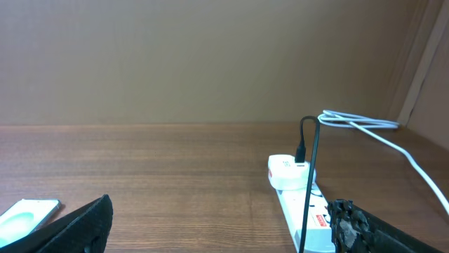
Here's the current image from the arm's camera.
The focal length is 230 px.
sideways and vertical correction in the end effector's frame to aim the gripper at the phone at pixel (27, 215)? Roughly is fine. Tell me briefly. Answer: Move the gripper 28 centimeters left and 18 centimeters down.
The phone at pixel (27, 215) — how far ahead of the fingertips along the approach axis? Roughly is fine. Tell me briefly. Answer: Still 17 centimeters.
